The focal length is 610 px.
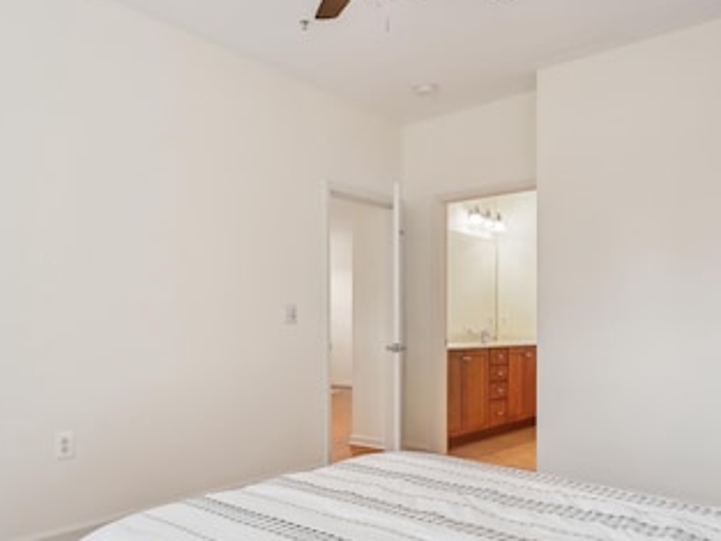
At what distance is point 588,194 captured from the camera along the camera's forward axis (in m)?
3.73

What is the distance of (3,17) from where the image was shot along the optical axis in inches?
99.6

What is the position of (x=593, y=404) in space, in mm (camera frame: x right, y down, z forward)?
(1315, 789, 3599)

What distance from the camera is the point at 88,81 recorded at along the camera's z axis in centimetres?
281

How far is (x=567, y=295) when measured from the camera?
147 inches

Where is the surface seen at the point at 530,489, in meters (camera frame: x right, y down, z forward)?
(0.47, 0.63, 1.73)

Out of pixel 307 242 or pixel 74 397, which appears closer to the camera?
pixel 74 397

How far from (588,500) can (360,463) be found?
2.31 ft

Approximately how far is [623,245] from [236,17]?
242 centimetres

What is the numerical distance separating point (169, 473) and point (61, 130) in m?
1.75

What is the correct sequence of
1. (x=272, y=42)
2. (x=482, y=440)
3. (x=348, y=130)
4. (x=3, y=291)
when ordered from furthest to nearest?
(x=482, y=440) → (x=348, y=130) → (x=272, y=42) → (x=3, y=291)

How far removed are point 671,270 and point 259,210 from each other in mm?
2282

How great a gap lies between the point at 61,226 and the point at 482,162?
2920mm

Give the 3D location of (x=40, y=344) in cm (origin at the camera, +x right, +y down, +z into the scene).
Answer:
(-142, 33, 251)

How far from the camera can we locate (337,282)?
8.55m

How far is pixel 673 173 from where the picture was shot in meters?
3.49

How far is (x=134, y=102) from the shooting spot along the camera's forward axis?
3.00m

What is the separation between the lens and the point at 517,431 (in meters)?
5.91

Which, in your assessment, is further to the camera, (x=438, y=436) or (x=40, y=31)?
(x=438, y=436)

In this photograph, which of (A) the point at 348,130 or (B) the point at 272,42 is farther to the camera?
(A) the point at 348,130

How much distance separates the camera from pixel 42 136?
2.61 metres

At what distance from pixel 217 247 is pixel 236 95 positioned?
0.89 meters

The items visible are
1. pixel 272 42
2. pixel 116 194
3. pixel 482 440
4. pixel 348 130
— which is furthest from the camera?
pixel 482 440
